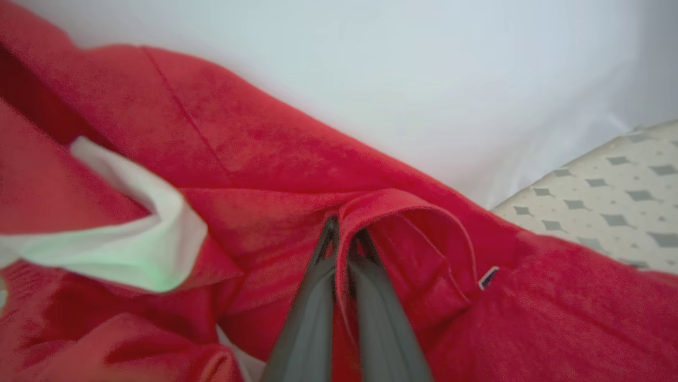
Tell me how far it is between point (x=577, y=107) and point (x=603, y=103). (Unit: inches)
Estimated: 1 in.
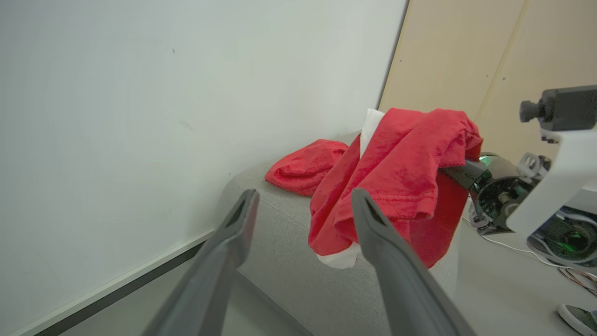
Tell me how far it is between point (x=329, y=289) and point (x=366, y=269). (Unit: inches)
Estimated: 3 in.
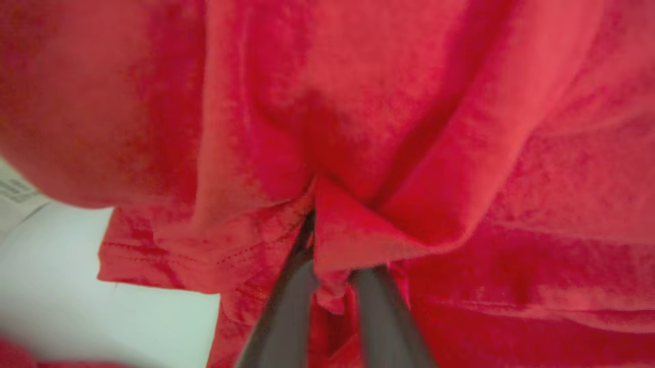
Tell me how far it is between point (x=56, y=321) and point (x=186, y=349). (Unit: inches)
Estimated: 2 in.
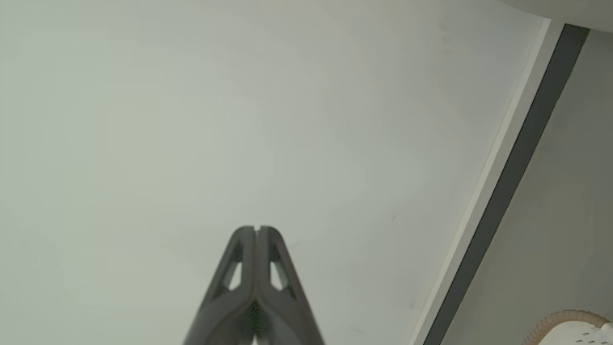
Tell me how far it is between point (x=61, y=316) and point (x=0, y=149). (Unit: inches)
Estimated: 14 in.
